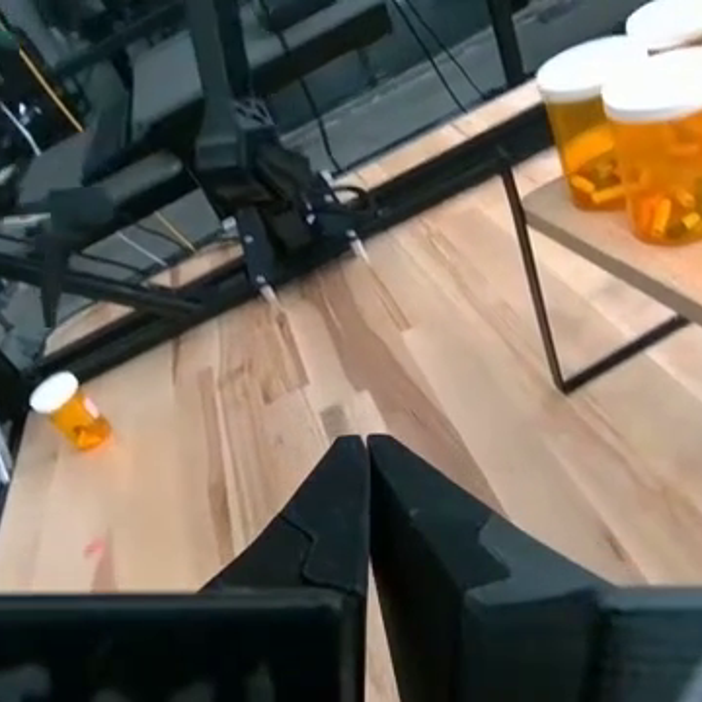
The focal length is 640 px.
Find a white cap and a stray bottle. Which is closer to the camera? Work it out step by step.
White cap: pixel (687, 78), depth: about 23.1 cm
Stray bottle: pixel (59, 400), depth: about 56.7 cm
Compare the depths: 23.1 < 56.7
Closer: white cap
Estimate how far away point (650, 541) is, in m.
0.33
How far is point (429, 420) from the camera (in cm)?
45.2
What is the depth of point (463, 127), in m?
0.79
